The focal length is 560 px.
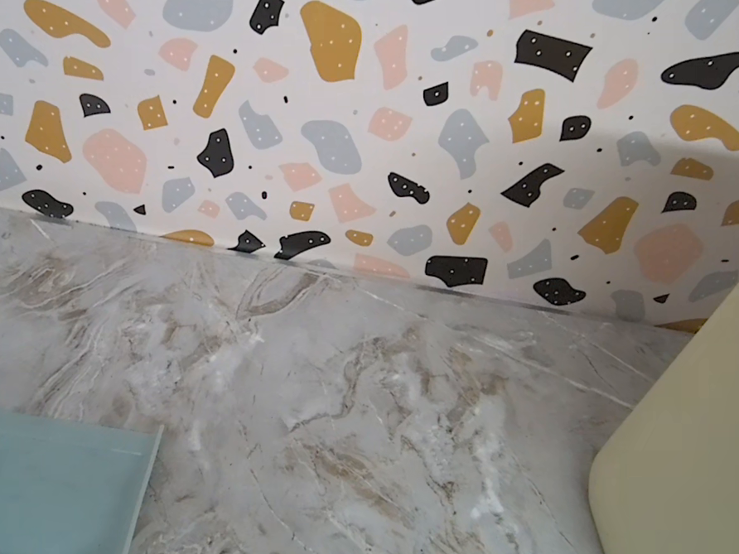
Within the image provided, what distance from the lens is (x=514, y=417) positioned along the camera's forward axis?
465 mm

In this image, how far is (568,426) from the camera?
1.563 feet

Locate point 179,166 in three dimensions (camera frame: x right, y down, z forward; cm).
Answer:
(-16.9, -9.2, 47.4)

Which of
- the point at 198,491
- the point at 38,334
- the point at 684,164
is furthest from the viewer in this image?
the point at 684,164

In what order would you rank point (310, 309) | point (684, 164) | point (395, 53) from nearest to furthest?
point (395, 53) < point (310, 309) < point (684, 164)

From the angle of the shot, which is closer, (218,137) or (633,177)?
(218,137)

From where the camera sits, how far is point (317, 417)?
40.7 centimetres

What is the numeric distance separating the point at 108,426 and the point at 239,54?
0.28m

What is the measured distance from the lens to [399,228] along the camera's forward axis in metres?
0.54

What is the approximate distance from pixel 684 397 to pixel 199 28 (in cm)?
37.7

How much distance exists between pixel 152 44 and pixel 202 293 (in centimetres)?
19.1

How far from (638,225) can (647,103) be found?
111 mm

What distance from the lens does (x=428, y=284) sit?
58.3 cm

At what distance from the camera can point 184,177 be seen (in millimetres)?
482

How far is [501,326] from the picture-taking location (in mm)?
538

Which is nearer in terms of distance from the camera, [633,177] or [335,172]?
[335,172]

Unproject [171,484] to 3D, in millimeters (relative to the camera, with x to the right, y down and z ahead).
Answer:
(-125, 124, 334)

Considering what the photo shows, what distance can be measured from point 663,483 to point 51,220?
0.48 meters

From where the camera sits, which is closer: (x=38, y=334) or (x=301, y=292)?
(x=38, y=334)

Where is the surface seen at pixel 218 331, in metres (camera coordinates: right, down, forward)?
(-0.122, 0.042, 0.434)

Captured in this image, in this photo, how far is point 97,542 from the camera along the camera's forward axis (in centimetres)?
29.2

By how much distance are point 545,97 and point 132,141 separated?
1.094 feet

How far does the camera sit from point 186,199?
0.49m
